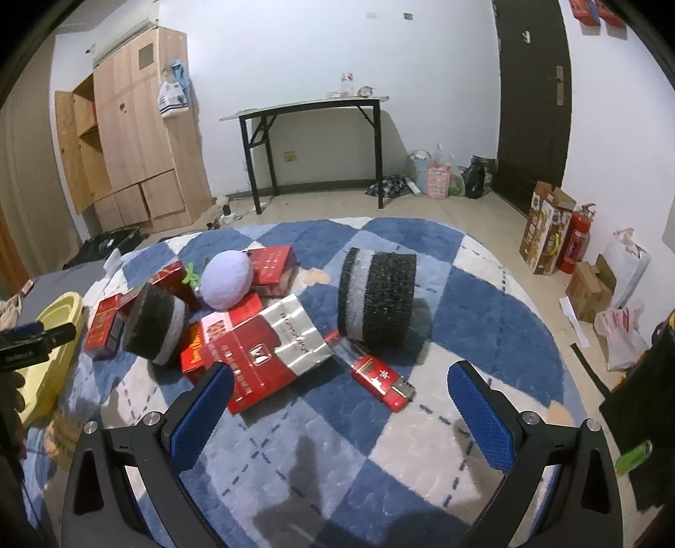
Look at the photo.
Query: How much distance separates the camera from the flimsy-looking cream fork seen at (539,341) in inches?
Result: I don't see a flimsy-looking cream fork.
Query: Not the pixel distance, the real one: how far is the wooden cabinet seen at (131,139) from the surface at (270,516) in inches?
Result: roughly 96.0 in
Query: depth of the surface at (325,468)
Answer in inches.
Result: roughly 6.8 in
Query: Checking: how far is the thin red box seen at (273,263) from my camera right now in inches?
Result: roughly 13.0 in
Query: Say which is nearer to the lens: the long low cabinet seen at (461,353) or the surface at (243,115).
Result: I'd need a view that shows the long low cabinet, and this one doesn't.
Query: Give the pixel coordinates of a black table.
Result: (316,106)
